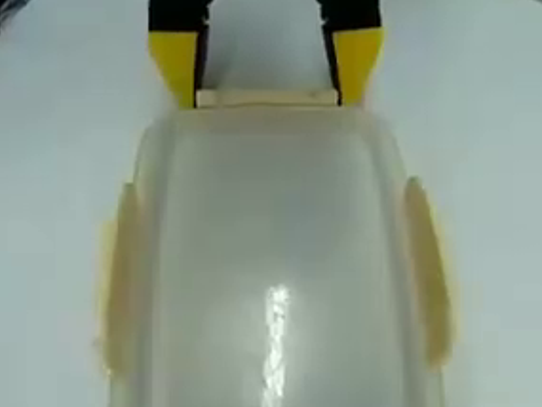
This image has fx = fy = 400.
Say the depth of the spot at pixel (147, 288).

Around 130 mm

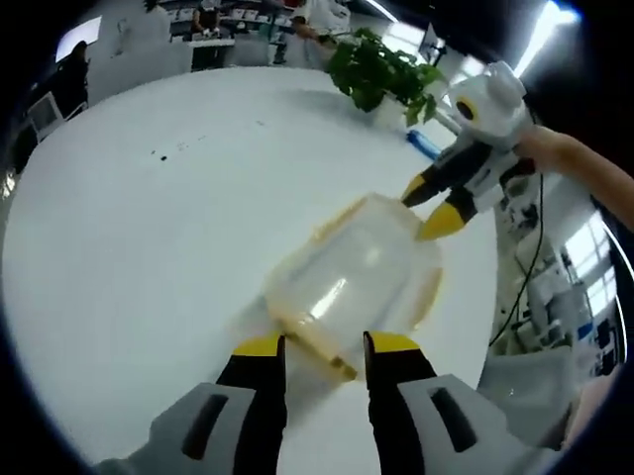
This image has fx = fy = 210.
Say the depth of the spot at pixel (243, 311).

Around 175 mm

